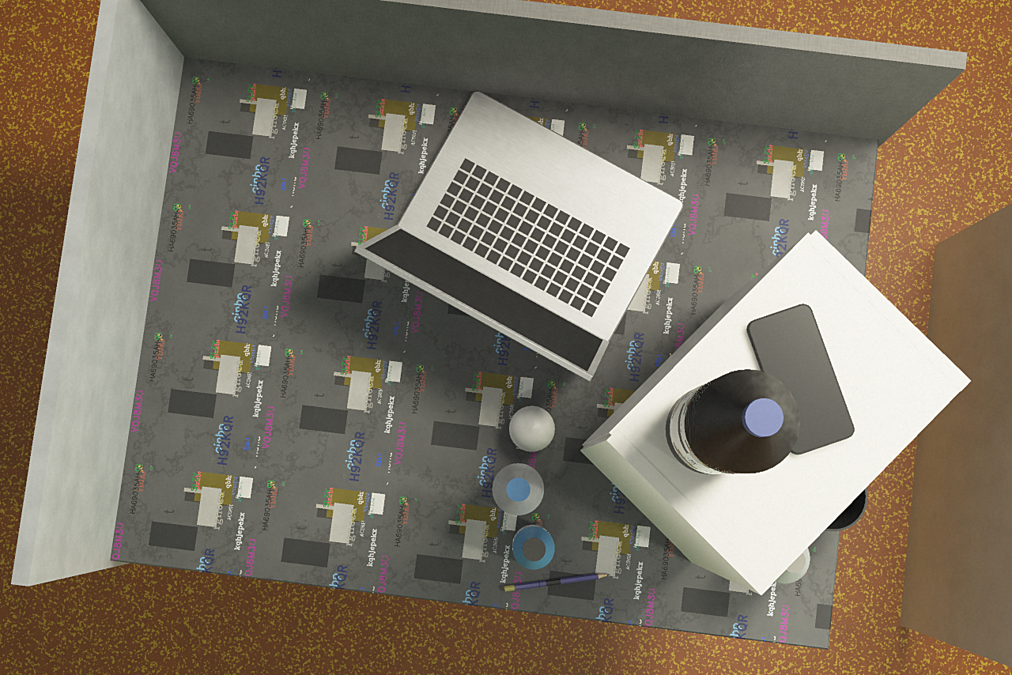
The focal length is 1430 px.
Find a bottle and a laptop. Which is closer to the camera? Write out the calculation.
Bottle: at (734, 424), depth ≈ 115.2 cm
Laptop: at (529, 234), depth ≈ 198.6 cm
Compare the depths: 115.2 < 198.6
Answer: bottle
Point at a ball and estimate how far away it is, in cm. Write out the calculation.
Location: (531, 428)
Endpoints: (516, 412), (547, 444)
Span in the image = sqrt((547 - 516)^2 + (444 - 412)^2) = 45 px
Physical span ≈ 6.1 cm
Distance = focal length * physical span / span in the image = 1430 * 6.1 / 45 = 193.8 cm
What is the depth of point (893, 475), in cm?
276.2
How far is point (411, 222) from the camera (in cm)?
198.8
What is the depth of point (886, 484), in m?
2.76
